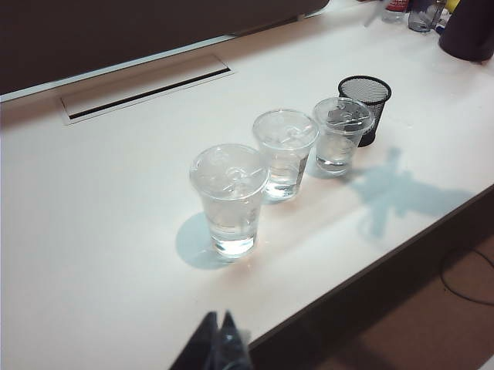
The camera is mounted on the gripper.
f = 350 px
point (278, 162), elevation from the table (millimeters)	90
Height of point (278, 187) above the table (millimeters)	30
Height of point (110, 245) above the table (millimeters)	0
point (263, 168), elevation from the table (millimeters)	146
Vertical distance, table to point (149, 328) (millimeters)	0
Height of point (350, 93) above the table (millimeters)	85
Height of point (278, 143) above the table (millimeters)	120
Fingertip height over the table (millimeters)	343
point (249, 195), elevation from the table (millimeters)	143
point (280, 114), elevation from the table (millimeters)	126
